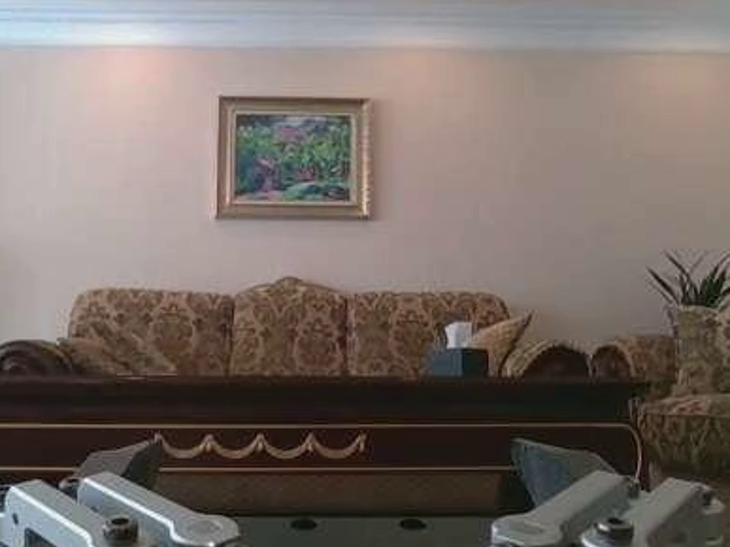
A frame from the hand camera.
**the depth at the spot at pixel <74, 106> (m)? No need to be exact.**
3.75 meters.

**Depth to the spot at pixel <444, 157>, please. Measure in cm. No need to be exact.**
391 centimeters, roughly.

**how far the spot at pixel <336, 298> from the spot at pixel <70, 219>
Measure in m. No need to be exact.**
roughly 1.42 meters

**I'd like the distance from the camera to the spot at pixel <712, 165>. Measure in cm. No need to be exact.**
It's about 406 centimeters away.

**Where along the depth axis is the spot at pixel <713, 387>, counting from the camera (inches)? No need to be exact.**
Its depth is about 93 inches.

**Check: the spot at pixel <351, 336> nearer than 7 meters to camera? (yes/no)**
Yes

